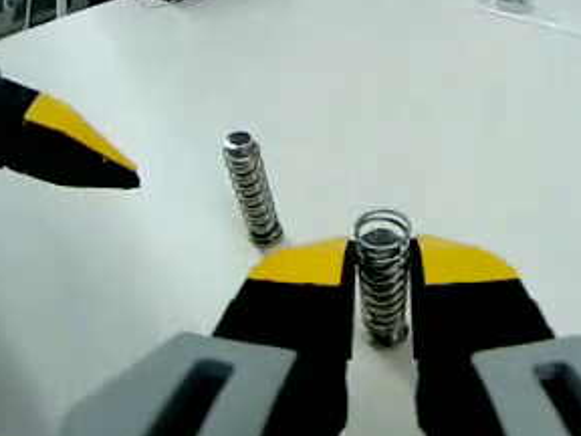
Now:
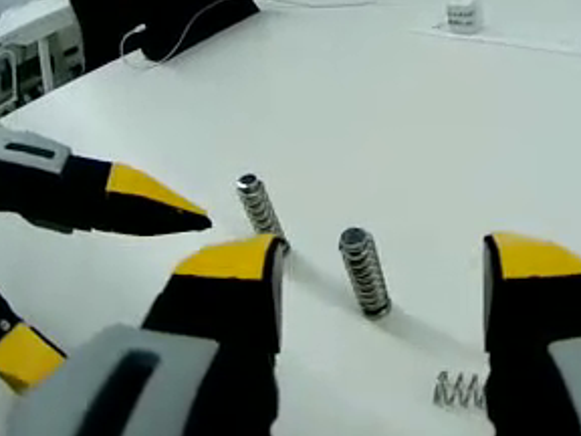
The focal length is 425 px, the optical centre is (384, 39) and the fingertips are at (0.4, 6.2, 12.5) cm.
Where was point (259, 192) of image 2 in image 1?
[252, 158]
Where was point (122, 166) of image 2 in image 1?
[50, 97]
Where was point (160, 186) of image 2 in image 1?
[86, 126]
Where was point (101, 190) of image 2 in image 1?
[20, 118]
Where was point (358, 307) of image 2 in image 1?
[362, 325]
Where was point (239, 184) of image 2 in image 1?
[227, 143]
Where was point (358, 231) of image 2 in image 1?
[382, 230]
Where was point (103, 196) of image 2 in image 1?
[21, 126]
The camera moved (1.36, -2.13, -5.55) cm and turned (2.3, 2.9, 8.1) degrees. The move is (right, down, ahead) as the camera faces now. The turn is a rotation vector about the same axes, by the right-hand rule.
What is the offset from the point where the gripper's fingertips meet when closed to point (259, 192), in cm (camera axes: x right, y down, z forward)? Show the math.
Match in image 1: (252, 158)
Lens distortion: too large to triangulate
Depth by eye ~ 21.1 cm
Right of the camera ~ -6.7 cm
Down from the camera ~ 8.3 cm
From the fingertips = (right, down, depth) - fingertips = (-6.7, 8.3, 21.1) - (0.4, 6.2, 12.5) = (-7.1, 2.1, 8.6) cm
Between the fingers? no
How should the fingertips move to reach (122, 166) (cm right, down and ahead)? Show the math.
Match in image 1: (50, 97)
Lens distortion: noticeable, but triangulation still works here
With the camera's turn undone = (50, 97) rotated by (-2.3, -2.9, -8.1) degrees = (24, 168)
Parallax in x = 24 - 122 = -98 px
Pixels from centre = 24 - 384 = -360 px
Depth = (focal length * move right - pixels from centre * move ahead) / parallax = (425 * 1.36 - (-360) * (-5.55)) / (-98) = (578 - 1998) / (-98) = -1420 / (-98) = 14.5 cm
Right of the camera ~ -10.8 cm
Down from the camera ~ 5.2 cm
From the fingertips = (right, down, depth) - fingertips = (-10.8, 5.2, 14.5) - (0.4, 6.2, 12.5) = (-11.2, -1.0, 2.0) cm
Between the fingers? no
